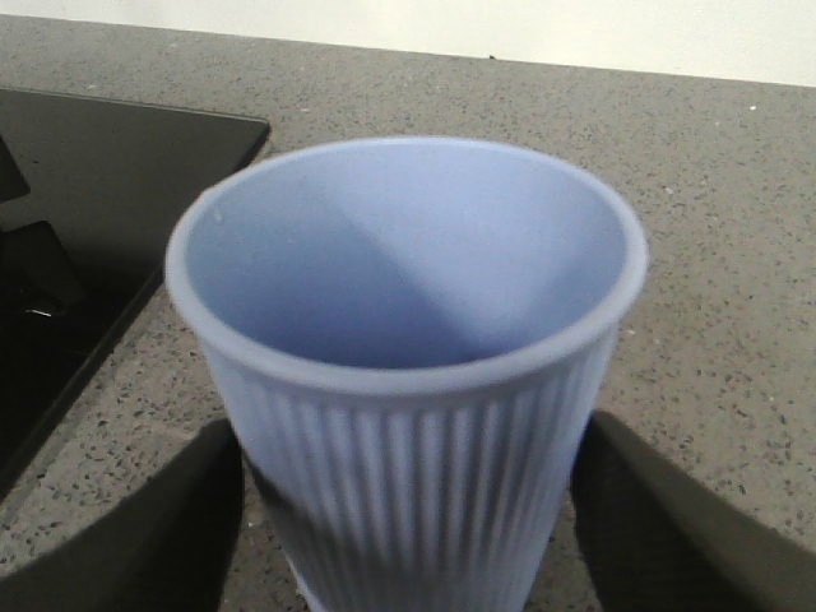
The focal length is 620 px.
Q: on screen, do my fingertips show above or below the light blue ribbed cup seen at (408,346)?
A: below
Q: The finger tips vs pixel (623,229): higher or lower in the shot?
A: lower
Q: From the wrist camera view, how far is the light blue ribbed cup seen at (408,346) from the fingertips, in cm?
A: 6.3 cm
